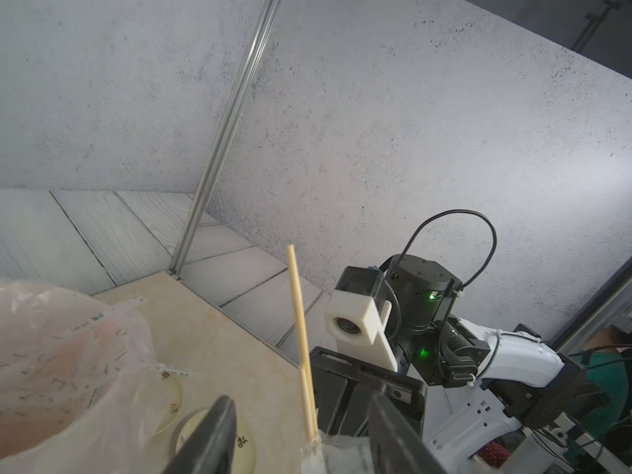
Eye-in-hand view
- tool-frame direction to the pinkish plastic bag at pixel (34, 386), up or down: down
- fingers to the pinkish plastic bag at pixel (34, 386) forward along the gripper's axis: 12.4 centimeters
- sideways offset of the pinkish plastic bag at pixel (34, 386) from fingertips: 27.2 centimeters left
